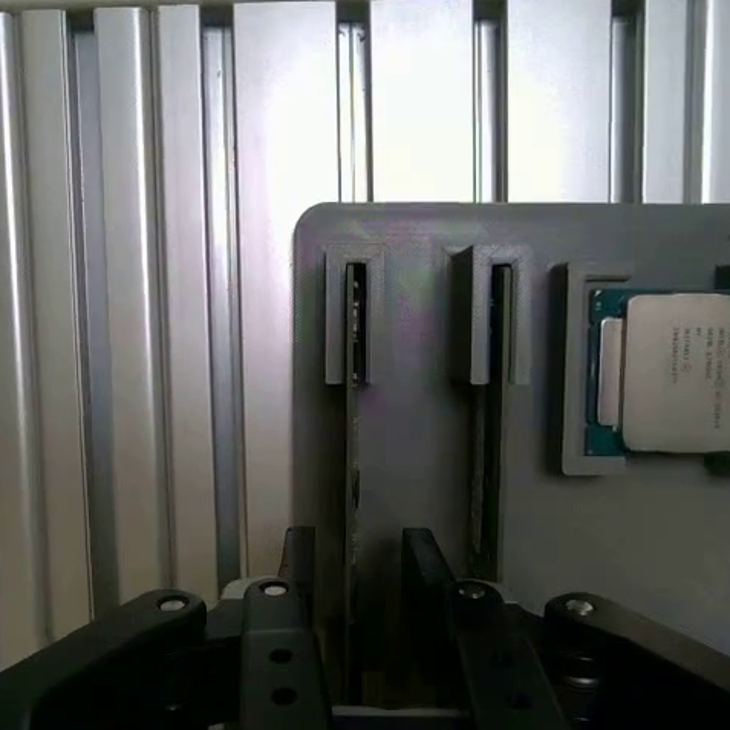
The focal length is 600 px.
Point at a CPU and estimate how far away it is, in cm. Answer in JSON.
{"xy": [687, 372], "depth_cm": 15.8}
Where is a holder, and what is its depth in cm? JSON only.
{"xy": [420, 444], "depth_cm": 17.4}
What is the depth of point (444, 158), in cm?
17.7
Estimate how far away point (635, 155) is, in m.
0.18
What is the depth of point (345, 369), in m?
0.15
